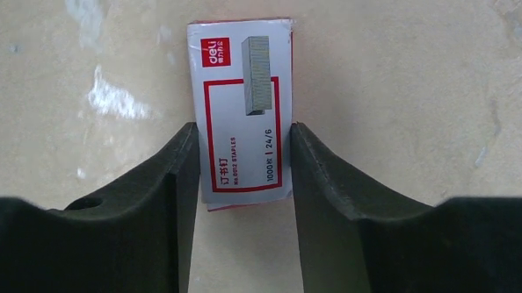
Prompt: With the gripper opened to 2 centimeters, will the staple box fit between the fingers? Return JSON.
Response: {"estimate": false}

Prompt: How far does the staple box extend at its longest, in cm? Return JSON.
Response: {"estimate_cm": 6.7}

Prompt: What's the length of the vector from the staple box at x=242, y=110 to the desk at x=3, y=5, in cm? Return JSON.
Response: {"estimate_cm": 9.6}

